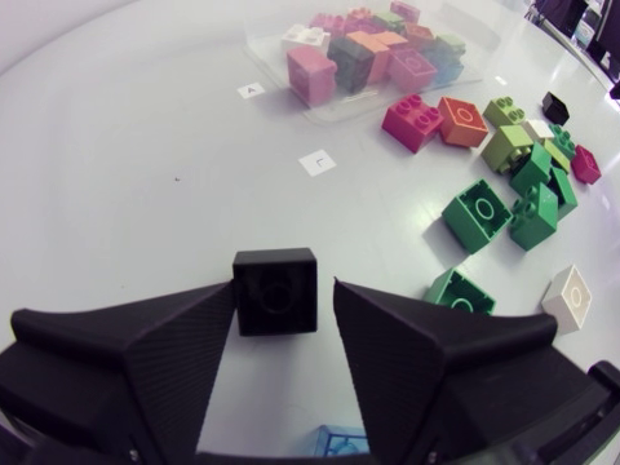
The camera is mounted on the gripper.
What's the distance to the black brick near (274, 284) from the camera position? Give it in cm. Looks like 10.6 centimetres.
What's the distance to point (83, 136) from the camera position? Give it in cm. Looks like 16.8 centimetres.
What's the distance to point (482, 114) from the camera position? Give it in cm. Looks like 22.1 centimetres.
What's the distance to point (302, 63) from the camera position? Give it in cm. Looks like 16.6 centimetres.
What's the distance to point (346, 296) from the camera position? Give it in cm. Looks like 9.7 centimetres.
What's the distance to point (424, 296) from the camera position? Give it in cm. Looks like 14.2 centimetres.
